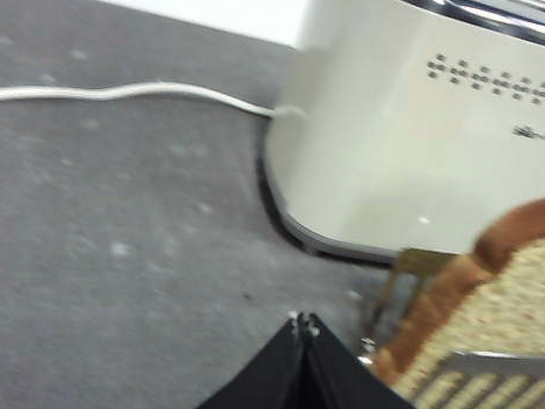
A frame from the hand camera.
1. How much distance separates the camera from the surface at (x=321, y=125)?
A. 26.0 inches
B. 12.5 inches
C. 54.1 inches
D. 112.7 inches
B. 12.5 inches
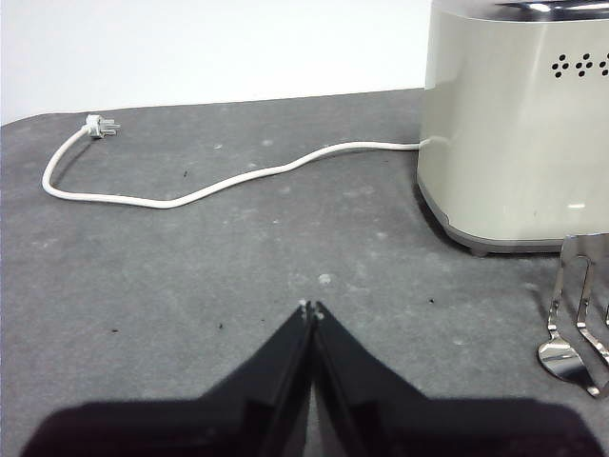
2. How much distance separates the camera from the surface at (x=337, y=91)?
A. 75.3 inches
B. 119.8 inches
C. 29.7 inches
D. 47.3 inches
C. 29.7 inches
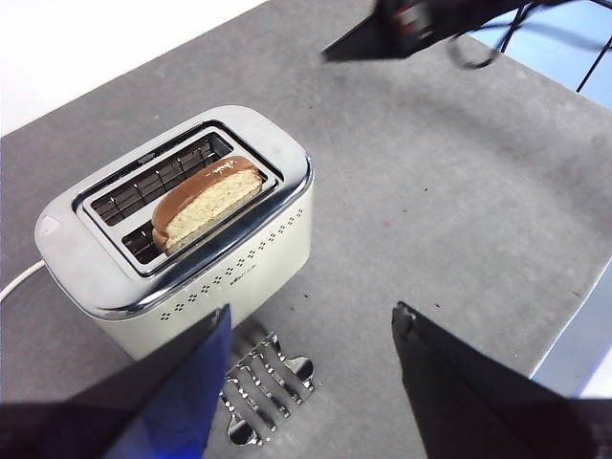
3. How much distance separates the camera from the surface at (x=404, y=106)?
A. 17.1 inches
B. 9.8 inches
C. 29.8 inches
C. 29.8 inches
